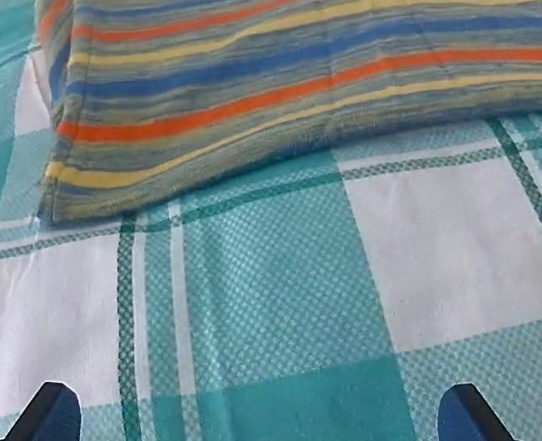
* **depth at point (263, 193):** 0.218 metres.
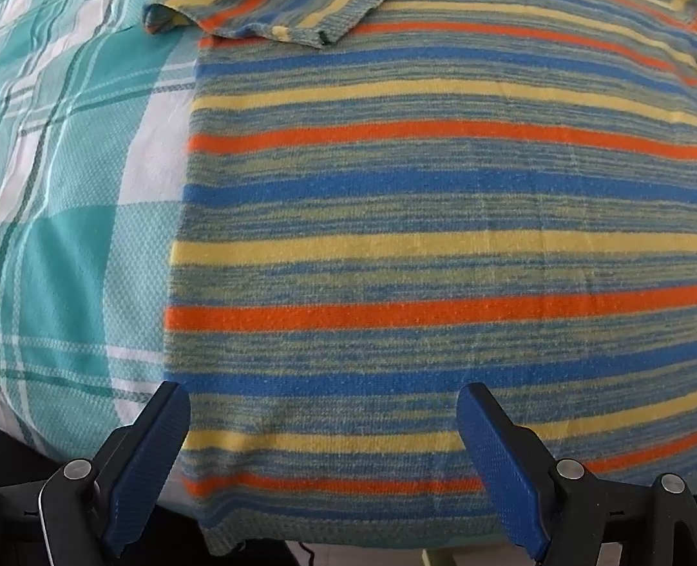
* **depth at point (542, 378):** 0.142 metres.
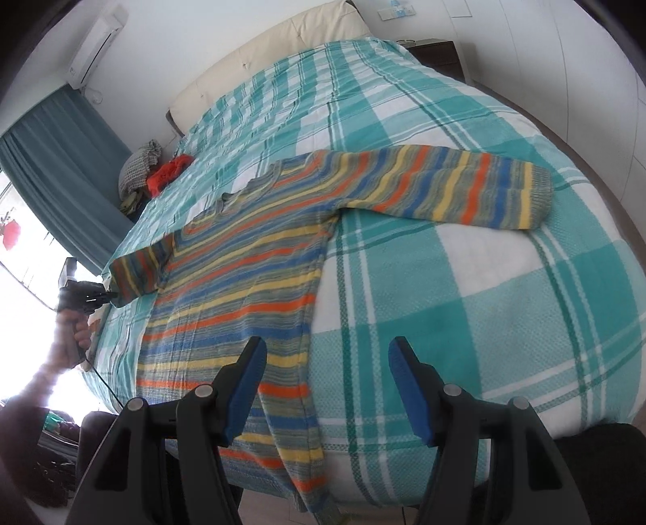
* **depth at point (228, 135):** 1.140 metres.
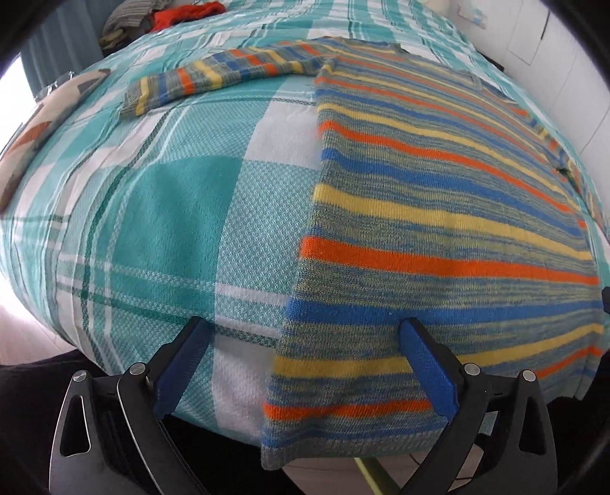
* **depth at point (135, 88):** 0.175 metres.
